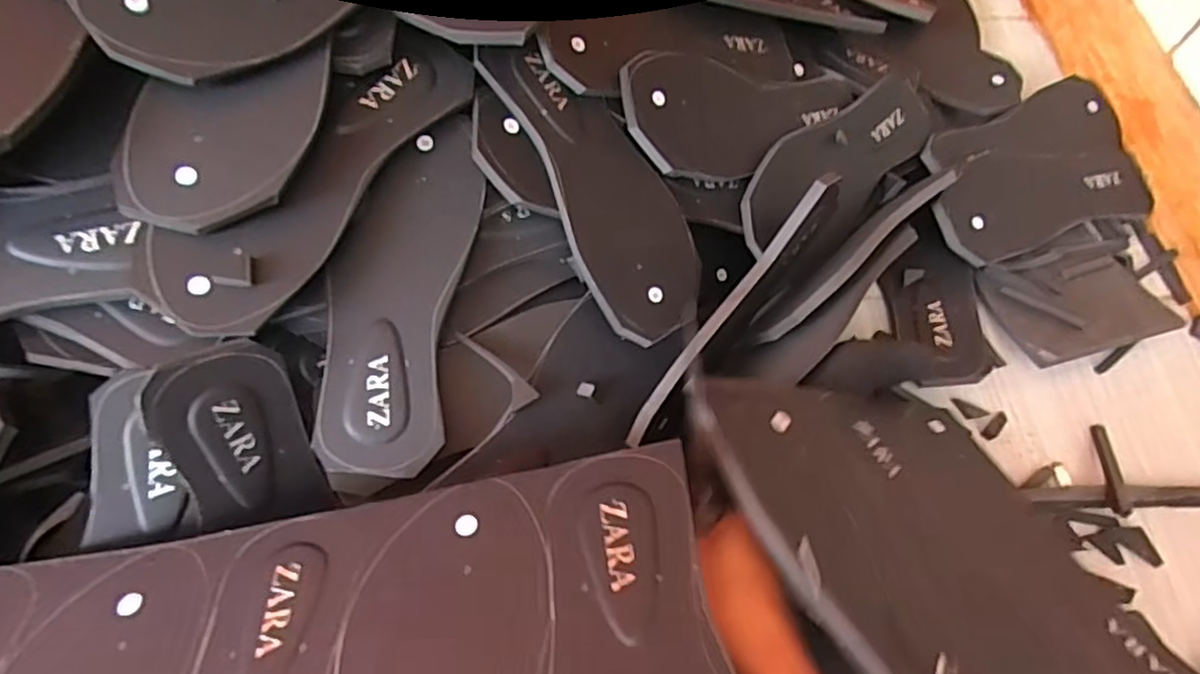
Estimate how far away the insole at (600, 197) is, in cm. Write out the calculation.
Edges: (527, 47), (671, 334)
Physical span ≈ 23.6 cm
Span in pixels = √((671 - 527)² + (334 - 47)²) = 321 px
Focal length ≈ 650 px
Distance from the camera = focal length × physical span / span in pixels = 650 × 23.6 / 321 = 47.8 cm
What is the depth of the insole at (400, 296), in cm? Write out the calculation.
Edges: (459, 115), (395, 479)
Physical span ≈ 25.0 cm
Span in pixels = √((459 - 395)² + (479 - 115)²) = 370 px
Distance from the camera = focal length × physical span / span in pixels = 650 × 25.0 / 370 = 43.9 cm
